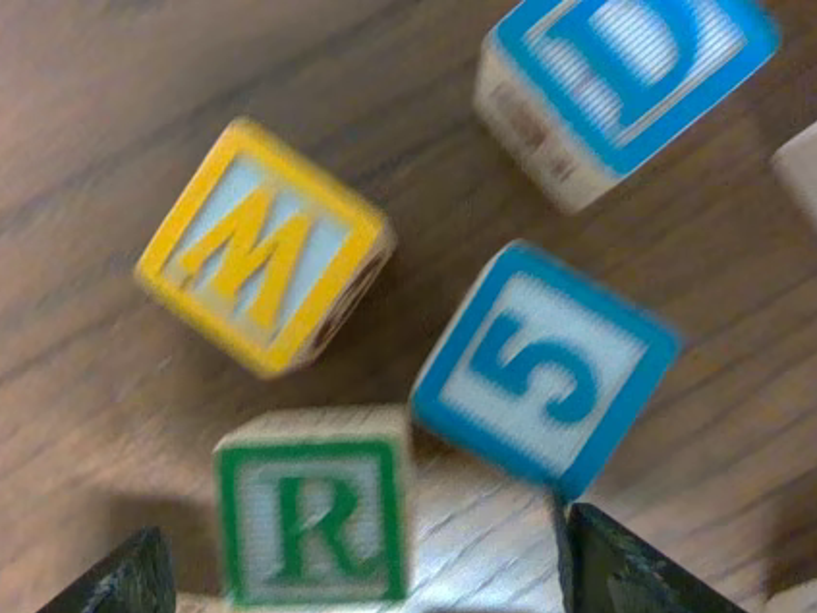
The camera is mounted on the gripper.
Toward the cube @ (547, 364), the block @ (273, 244) must move in the image in this vertical direction: down.
Which way the cube @ (547, 364) moves to reach the block @ (273, 244), left or right in the image: left.
